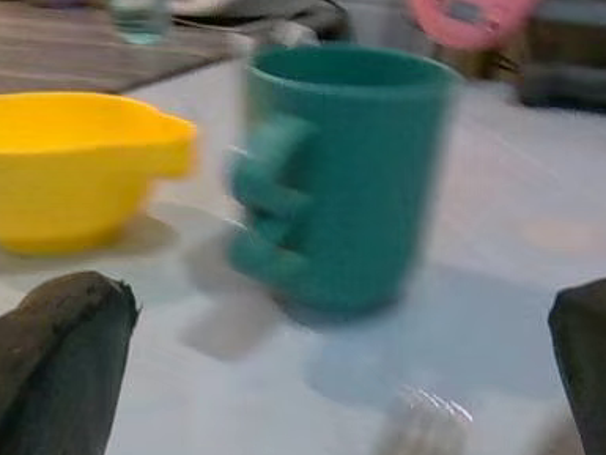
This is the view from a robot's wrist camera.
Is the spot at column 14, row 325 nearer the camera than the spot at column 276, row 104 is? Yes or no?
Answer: Yes.
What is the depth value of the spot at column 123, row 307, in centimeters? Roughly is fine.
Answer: About 9 centimeters.
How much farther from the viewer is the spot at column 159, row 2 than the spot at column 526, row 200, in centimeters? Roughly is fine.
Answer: About 37 centimeters.
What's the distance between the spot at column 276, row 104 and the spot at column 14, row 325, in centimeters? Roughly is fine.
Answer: About 15 centimeters.
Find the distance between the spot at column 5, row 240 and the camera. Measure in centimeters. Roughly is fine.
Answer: About 28 centimeters.
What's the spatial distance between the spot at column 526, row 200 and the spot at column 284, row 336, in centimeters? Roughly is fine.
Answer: About 21 centimeters.
